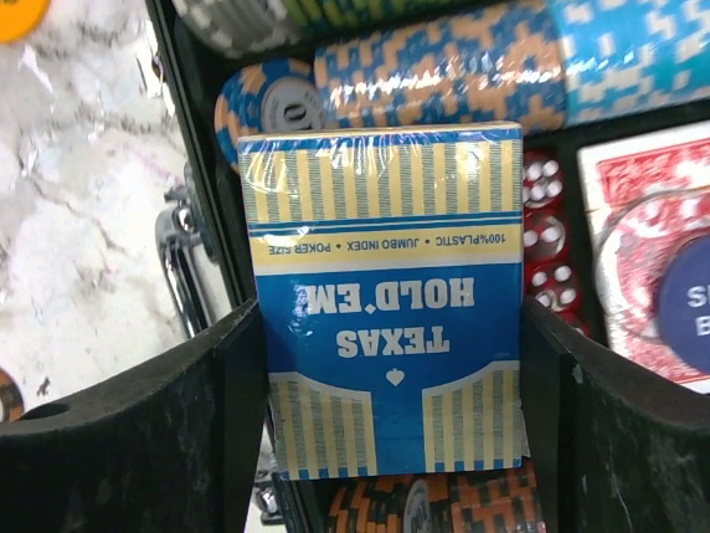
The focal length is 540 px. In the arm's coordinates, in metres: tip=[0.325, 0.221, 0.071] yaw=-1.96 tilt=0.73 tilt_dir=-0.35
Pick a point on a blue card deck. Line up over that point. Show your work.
Blue card deck: at (385, 297)
Where the gripper would land: (399, 306)
Offset right in the picture ≈ -0.002 m
Offset up in the picture ≈ 0.008 m
Picture right, in the arm's axes = (cos(yaw), sin(yaw)) = (cos(-1.96), sin(-1.96)) = (-0.379, -0.925)
Picture up, in the arm's axes = (-sin(yaw), cos(yaw)) = (0.925, -0.379)
Move = offset right × picture right + offset up × picture up = -0.002 × (-0.379, -0.925) + 0.008 × (0.925, -0.379) = (0.008, -0.001) m
Target = tip + move = (0.325, 0.221) + (0.008, -0.001) = (0.333, 0.220) m
Length of the move = √(0.008² + (-0.001)²) = 0.008 m
Lined up before the move (within 0.02 m)? 0.008 < 0.02, so yes
